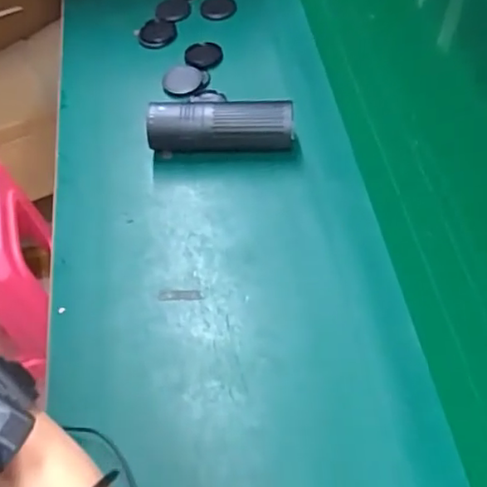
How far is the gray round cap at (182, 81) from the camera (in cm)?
76.9
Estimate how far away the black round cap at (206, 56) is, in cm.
79.0
